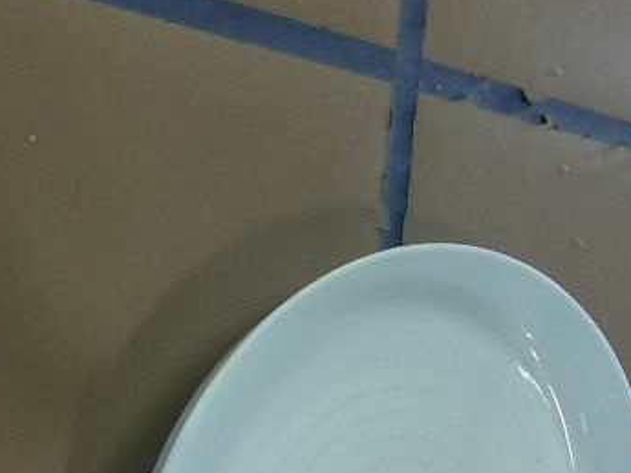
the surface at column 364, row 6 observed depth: 250 mm
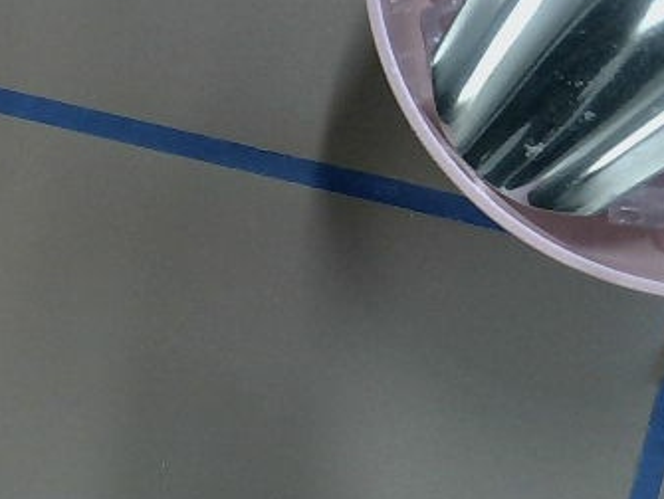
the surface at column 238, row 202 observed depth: 358 mm
